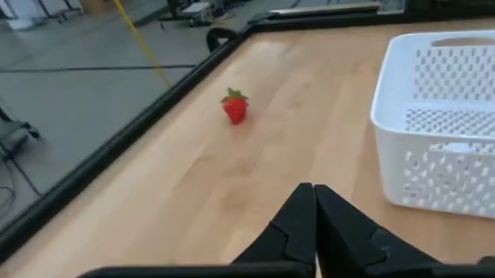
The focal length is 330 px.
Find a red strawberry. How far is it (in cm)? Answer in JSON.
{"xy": [234, 102], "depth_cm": 41.7}
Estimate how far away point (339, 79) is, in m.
0.48
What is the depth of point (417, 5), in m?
0.62
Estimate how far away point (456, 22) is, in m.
0.58
